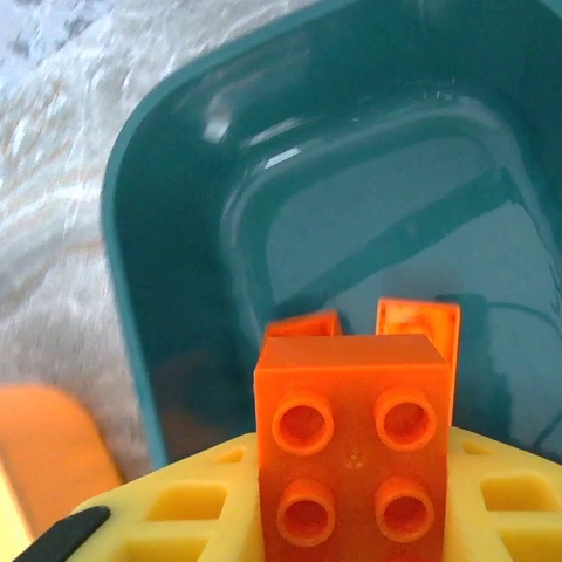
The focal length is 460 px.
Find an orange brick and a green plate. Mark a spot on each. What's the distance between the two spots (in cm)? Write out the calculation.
Orange brick: at (353, 418), depth ≈ 6.8 cm
Green plate: at (365, 151), depth ≈ 19.8 cm
Gap in the image plane ≈ 7.7 cm
Depth gap = 19.8 - 6.8 = 13.0 cm
Total distance = √(gap in the image plane² + depth gap²) = √(7.7² + 13.0²) = 15.1 cm
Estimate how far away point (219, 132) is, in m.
0.175
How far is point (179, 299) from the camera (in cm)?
17.3
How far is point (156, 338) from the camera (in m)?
0.155
